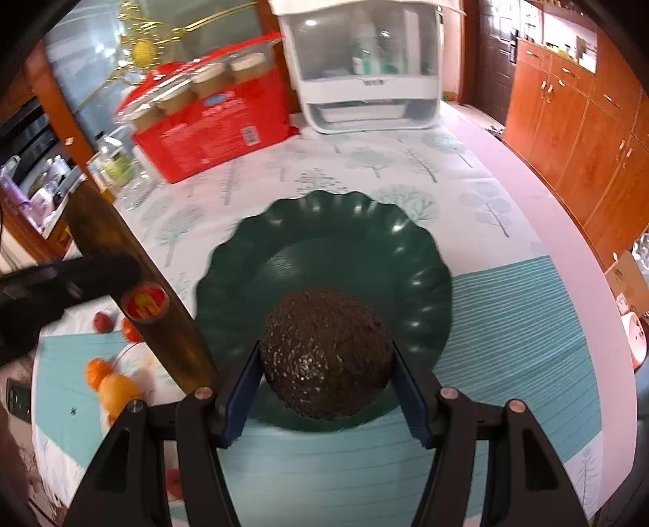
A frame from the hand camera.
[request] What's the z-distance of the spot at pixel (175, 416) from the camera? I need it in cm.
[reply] 6.2 cm, roughly.
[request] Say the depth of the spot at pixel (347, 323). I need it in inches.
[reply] Approximately 3.7 in.
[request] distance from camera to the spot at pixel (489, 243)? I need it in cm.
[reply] About 23.3 cm from the camera.
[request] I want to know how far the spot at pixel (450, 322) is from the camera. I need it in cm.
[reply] Maybe 17.0 cm.
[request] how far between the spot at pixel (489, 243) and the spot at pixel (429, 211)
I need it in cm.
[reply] Roughly 8.1 cm.
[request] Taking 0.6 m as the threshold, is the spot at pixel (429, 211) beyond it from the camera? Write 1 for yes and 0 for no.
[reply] 0
